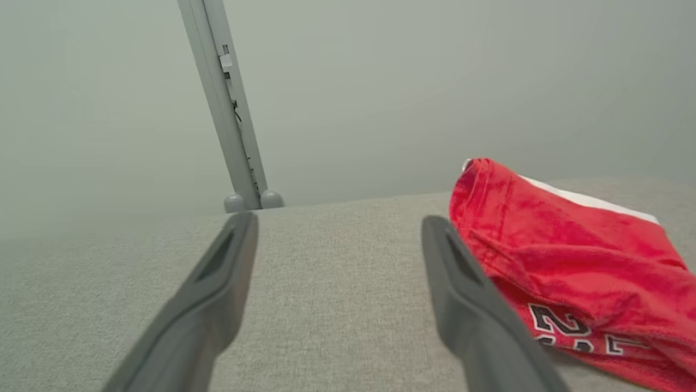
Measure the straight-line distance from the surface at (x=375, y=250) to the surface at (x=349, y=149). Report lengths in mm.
394
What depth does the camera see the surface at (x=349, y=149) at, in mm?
726
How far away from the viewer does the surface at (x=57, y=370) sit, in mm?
272
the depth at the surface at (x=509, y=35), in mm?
625
